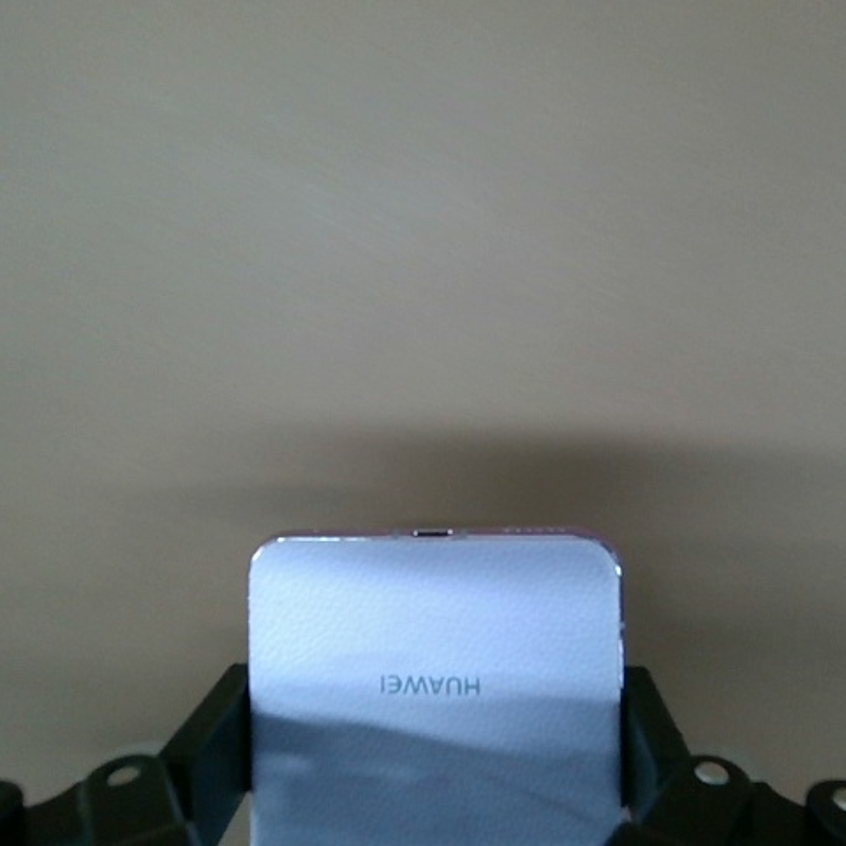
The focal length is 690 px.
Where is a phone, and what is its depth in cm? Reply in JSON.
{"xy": [437, 668], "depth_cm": 12.9}
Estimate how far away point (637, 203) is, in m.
0.20
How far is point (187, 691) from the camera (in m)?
0.22
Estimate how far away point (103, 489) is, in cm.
21.3
